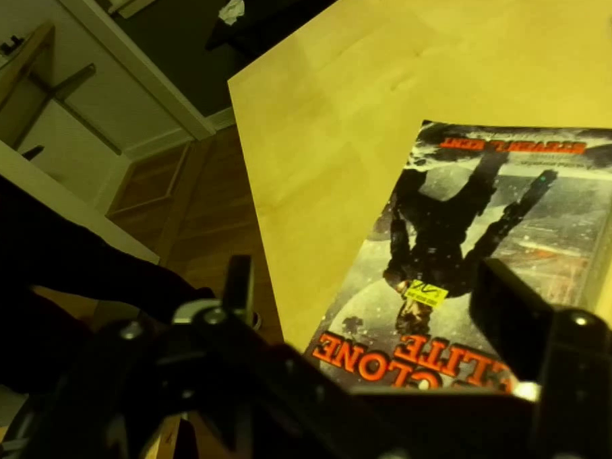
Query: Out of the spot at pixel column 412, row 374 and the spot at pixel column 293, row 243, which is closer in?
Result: The spot at pixel column 412, row 374
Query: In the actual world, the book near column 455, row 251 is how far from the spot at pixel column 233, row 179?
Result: 216.3 cm
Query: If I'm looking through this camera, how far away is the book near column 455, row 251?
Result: 24.0 cm
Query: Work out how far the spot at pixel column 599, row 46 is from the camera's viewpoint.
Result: 31.4 cm
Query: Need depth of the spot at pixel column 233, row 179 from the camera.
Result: 234.8 cm
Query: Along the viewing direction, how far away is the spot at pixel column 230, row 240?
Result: 208.1 cm
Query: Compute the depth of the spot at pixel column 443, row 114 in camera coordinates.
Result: 35.0 cm
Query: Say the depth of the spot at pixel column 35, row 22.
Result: 228.1 cm
